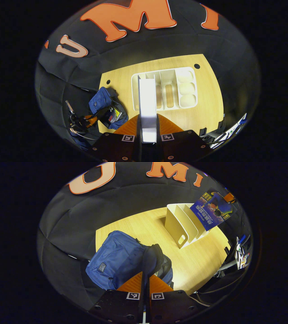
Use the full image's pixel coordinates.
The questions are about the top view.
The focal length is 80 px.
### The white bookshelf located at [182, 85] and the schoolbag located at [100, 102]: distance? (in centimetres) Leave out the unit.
64.0

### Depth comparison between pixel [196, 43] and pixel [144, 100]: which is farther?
pixel [196, 43]

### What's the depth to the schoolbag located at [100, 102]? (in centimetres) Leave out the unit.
55.8

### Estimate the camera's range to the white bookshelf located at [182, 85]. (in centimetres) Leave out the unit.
35.8

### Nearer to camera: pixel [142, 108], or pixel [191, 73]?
pixel [142, 108]

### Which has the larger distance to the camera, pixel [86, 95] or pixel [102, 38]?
pixel [86, 95]

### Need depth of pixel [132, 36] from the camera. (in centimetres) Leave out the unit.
34.1

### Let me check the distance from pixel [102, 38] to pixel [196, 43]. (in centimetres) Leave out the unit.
57.7

